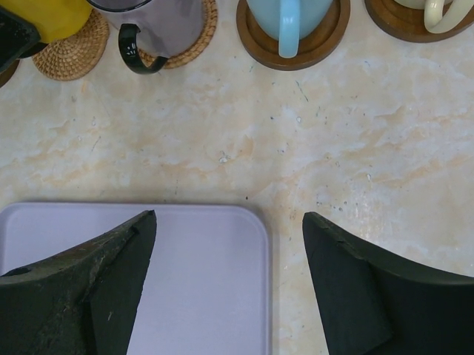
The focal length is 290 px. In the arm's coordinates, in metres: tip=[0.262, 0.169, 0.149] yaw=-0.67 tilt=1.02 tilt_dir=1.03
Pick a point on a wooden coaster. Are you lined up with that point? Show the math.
Wooden coaster: at (404, 22)
Going straight down, the gripper lands at: (258, 218)
Offset right in the picture ≈ 0.134 m
Offset up in the picture ≈ 0.177 m
Picture right, in the arm's axes = (cos(yaw), sin(yaw)) = (cos(-0.67), sin(-0.67)) = (0.784, -0.621)
Picture up, in the arm's axes = (-sin(yaw), cos(yaw)) = (0.621, 0.784)
Move = offset right · picture right + offset up · picture up = 0.134 · (0.784, -0.621) + 0.177 · (0.621, 0.784) = (0.215, 0.056) m
New position = tip + move = (0.262, 0.169) + (0.215, 0.056) = (0.477, 0.225) m
Distance to move = √(0.215² + 0.056²) = 0.222 m
Lined up (within 0.02 m)? 0.222 ≥ 0.02, so no
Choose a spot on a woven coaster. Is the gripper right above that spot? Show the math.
Woven coaster: at (71, 57)
Going straight down, the gripper lands at: (258, 218)
Offset right in the picture ≈ -0.211 m
Offset up in the picture ≈ 0.179 m
Picture right, in the arm's axes = (cos(yaw), sin(yaw)) = (cos(-0.67), sin(-0.67)) = (0.784, -0.621)
Picture up, in the arm's axes = (-sin(yaw), cos(yaw)) = (0.621, 0.784)
Move = offset right · picture right + offset up · picture up = -0.211 · (0.784, -0.621) + 0.179 · (0.621, 0.784) = (-0.054, 0.271) m
New position = tip + move = (0.262, 0.169) + (-0.054, 0.271) = (0.208, 0.440) m
Distance to move = √((-0.054)² + 0.271²) = 0.276 m
Lined up (within 0.02 m)? 0.276 ≥ 0.02, so no
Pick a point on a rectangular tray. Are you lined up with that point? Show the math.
Rectangular tray: at (204, 303)
Going straight down, the gripper lands at: (258, 218)
Offset right in the picture ≈ -0.054 m
Offset up in the picture ≈ -0.082 m
Picture right, in the arm's axes = (cos(yaw), sin(yaw)) = (cos(-0.67), sin(-0.67)) = (0.784, -0.621)
Picture up, in the arm's axes = (-sin(yaw), cos(yaw)) = (0.621, 0.784)
Move = offset right · picture right + offset up · picture up = -0.054 · (0.784, -0.621) + (-0.082) · (0.621, 0.784) = (-0.093, -0.031) m
New position = tip + move = (0.262, 0.169) + (-0.093, -0.031) = (0.169, 0.138) m
Distance to move = √((-0.093)² + (-0.031)²) = 0.098 m
Lined up (within 0.02 m)? 0.098 ≥ 0.02, so no
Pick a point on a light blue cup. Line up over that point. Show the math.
Light blue cup: at (286, 20)
Going straight down, the gripper lands at: (258, 218)
Offset right in the picture ≈ 0.030 m
Offset up in the picture ≈ 0.126 m
Picture right, in the arm's axes = (cos(yaw), sin(yaw)) = (cos(-0.67), sin(-0.67)) = (0.784, -0.621)
Picture up, in the arm's axes = (-sin(yaw), cos(yaw)) = (0.621, 0.784)
Move = offset right · picture right + offset up · picture up = 0.030 · (0.784, -0.621) + 0.126 · (0.621, 0.784) = (0.102, 0.080) m
New position = tip + move = (0.262, 0.169) + (0.102, 0.080) = (0.364, 0.249) m
Distance to move = √(0.102² + 0.080²) = 0.130 m
Lined up before moving (within 0.02 m)? 0.130 ≥ 0.02, so no
